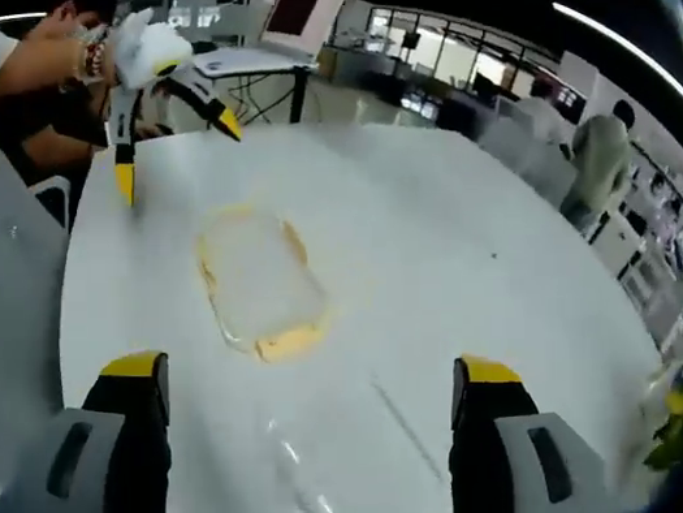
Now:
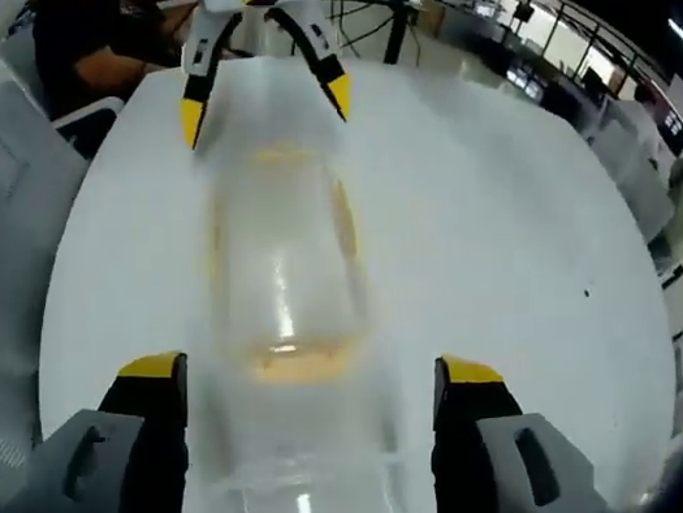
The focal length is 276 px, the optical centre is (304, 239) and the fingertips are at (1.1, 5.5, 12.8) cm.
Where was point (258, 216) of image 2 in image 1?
[231, 255]
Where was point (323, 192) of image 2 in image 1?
[276, 232]
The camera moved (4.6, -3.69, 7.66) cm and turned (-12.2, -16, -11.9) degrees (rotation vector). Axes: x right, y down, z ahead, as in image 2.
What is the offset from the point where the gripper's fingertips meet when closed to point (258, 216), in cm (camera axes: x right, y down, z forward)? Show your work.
Same point in image 1: (231, 255)
Lens distortion: small
With the camera's turn undone = (231, 255) rotated by (12.2, 16, 11.9) degrees = (313, 189)
Parallax in x = 313 − 258 = 55 px
Pixels from centre = 313 − 304 = 9 px
Depth = (focal length × move right − pixels from centre × move ahead) / parallax = (276 × 4.6 − 9 × 7.66) / 55 = (1269.6 − 68.94) / 55 = 1200.66 / 55 = 21.8 cm
Right of the camera = (x − centre x) × depth / focal length = (258 − 304) × 21.8 / 276 = -3.6 cm
Down from the camera = (y − centre y) × depth / focal length = (216 − 239) × 21.8 / 276 = -1.8 cm
From the fingertips = (right, down, depth) − fingertips = (-3.6, -1.8, 21.8) − (1.1, 5.5, 12.8) = (-4.7, -7.3, 9.0) cm
Between the fingers? no
